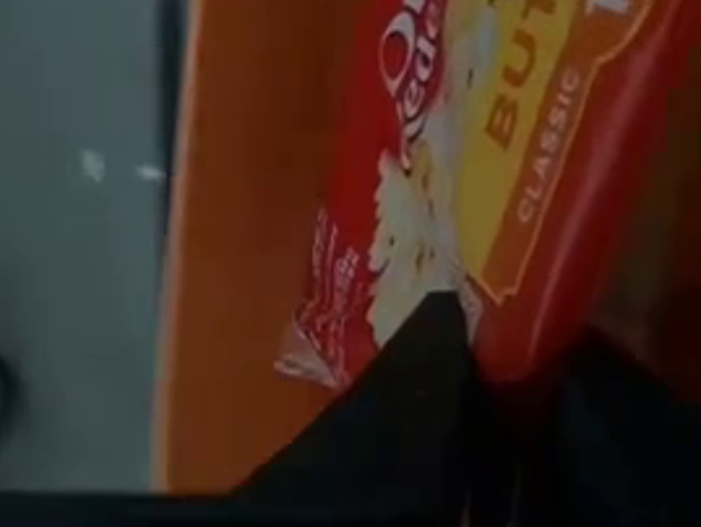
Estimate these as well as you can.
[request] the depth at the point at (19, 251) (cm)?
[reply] From where the picture was taken, the point at (19, 251) is about 196.8 cm away.
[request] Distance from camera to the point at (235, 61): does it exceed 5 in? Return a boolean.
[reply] true
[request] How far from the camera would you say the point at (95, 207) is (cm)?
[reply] The distance from the camera to the point at (95, 207) is 179.5 cm.
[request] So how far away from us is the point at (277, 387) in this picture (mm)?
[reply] In this image, the depth of the point at (277, 387) is roughly 189 mm.
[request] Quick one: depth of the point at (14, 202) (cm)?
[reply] Relative to the camera, the point at (14, 202) sits at a depth of 195.3 cm.
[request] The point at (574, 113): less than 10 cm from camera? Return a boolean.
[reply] true
